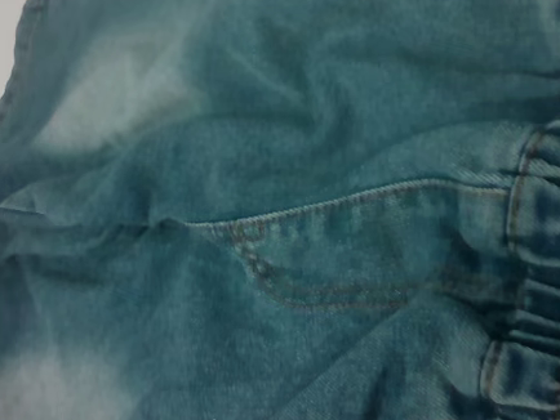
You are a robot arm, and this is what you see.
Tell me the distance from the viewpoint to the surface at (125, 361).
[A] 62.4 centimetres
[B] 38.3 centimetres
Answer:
B
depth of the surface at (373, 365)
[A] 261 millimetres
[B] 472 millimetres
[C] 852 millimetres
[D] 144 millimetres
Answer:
A
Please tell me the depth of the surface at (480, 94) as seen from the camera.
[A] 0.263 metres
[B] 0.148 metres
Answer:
A
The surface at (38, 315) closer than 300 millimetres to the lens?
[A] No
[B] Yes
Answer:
A
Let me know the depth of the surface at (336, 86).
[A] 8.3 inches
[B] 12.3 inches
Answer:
B
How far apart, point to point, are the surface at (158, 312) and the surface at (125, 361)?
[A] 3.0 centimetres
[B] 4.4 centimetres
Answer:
A
